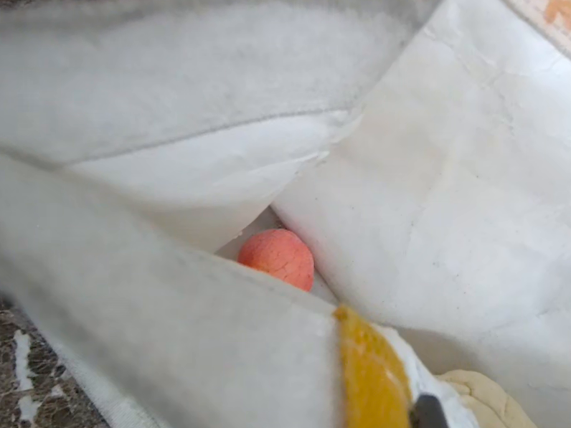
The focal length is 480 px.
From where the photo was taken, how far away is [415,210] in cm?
23.2

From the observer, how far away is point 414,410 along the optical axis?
3.22 inches

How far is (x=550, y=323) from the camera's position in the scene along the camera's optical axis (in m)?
0.228

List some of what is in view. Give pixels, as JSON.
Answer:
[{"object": "pink fruit", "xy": [277, 259]}]

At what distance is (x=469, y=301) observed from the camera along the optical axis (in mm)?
245

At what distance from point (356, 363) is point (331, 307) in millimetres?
12

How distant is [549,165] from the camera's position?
175 mm

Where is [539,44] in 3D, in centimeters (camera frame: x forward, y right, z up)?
(13.1, 7.7, 4.8)

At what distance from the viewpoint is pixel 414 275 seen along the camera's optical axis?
9.88 inches

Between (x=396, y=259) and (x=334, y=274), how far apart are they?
3.8 cm

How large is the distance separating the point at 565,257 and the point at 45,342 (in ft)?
0.836

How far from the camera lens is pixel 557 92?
0.144 meters

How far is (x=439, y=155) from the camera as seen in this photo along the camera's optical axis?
19.9 centimetres

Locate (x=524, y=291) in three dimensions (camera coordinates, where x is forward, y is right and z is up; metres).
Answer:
(0.229, 0.120, -0.036)
